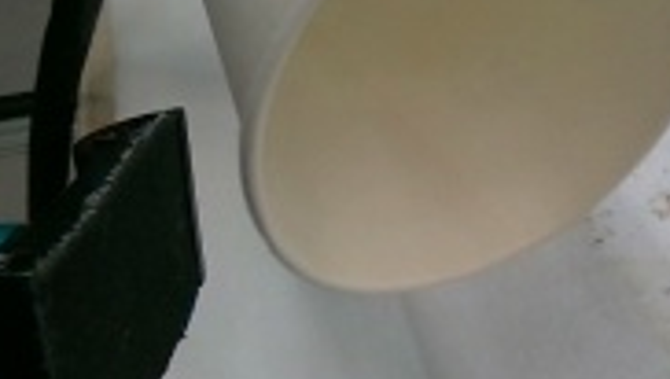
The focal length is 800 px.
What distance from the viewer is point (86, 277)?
78 millimetres

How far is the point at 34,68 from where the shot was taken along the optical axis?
64.12 inches

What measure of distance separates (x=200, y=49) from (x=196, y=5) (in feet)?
0.135

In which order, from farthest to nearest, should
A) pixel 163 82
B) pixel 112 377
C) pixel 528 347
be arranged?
pixel 163 82 > pixel 528 347 > pixel 112 377

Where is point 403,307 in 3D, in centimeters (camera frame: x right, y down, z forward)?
(2.1, 3.5, 23.5)

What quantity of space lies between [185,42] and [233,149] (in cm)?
8.8

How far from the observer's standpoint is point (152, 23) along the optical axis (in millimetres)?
387

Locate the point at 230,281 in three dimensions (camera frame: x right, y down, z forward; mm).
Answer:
(-32, 29, 253)

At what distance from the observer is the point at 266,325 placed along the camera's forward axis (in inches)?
9.32

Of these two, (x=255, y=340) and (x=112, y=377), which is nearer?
(x=112, y=377)

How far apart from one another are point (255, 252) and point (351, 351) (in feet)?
0.172

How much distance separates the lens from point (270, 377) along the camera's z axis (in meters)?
0.223

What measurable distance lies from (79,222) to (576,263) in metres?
0.188

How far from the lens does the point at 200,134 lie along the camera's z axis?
12.37 inches

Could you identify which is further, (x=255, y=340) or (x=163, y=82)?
(x=163, y=82)

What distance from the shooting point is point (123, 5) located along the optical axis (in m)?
0.407

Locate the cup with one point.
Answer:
[465,38]

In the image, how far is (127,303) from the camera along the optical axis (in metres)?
0.087
